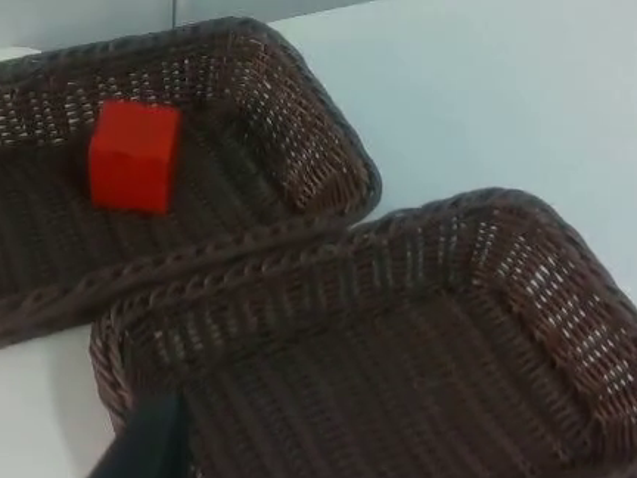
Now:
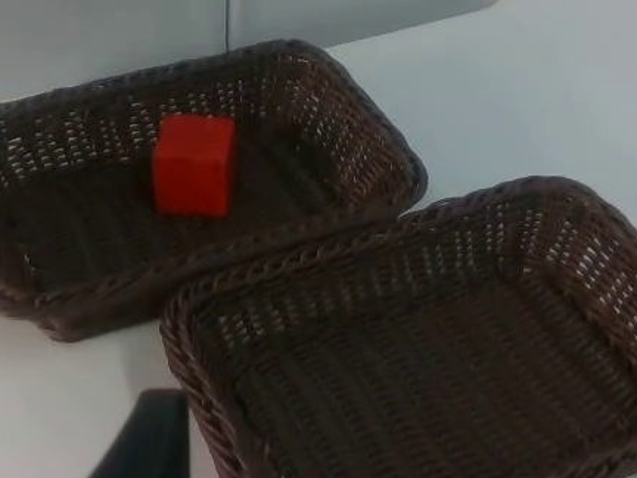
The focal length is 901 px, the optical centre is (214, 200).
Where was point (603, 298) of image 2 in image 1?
[552, 319]
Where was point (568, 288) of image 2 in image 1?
[517, 305]
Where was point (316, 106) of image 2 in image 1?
[267, 93]
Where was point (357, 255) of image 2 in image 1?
[304, 269]
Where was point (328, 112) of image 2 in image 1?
[279, 101]
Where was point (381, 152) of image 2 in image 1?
[334, 152]
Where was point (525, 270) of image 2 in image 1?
[475, 283]
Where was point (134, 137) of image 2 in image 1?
[70, 118]
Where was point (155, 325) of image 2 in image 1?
[85, 335]
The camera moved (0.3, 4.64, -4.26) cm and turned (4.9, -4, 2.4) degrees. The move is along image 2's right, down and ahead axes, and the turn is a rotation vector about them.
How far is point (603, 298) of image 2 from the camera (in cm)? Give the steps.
In image 1: (552, 319)
Lens distortion: small
Without the rotation = (552, 319) rotated by (-4.9, 4, -2.4) degrees = (638, 387)
Shift in y = 387 − 298 = 89 px
Pixels from centre = 387 − 200 = 187 px
Depth = (focal length × move down − pixels from centre × move ahead) / shift = (901 × 4.64 − 187 × (-4.26)) / 89 = (4180.64 − (-796.62)) / 89 = 4977.26 / 89 = 55.9 cm
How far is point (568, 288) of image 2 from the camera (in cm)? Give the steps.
In image 1: (517, 305)
Lens distortion: small
Without the rotation = (517, 305) rotated by (-4.9, 4, -2.4) degrees = (599, 373)
Shift in y = 373 − 288 = 85 px
Pixels from centre = 373 − 200 = 173 px
Depth = (focal length × move down − pixels from centre × move ahead) / shift = (901 × 4.64 − 173 × (-4.26)) / 85 = (4180.64 − (-736.98)) / 85 = 4917.62 / 85 = 57.9 cm
